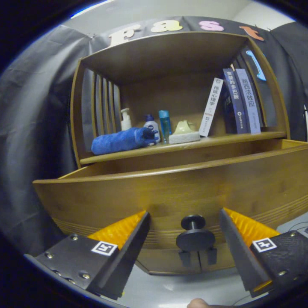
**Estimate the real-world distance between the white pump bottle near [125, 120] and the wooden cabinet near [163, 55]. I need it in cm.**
Roughly 33.0 centimeters

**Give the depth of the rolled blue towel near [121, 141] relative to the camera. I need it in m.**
Roughly 0.359 meters

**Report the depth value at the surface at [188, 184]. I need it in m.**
Roughly 0.132 meters

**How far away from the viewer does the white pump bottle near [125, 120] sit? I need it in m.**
Roughly 0.554 meters

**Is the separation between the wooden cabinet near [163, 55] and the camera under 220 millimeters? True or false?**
False

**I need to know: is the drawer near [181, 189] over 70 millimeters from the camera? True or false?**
True

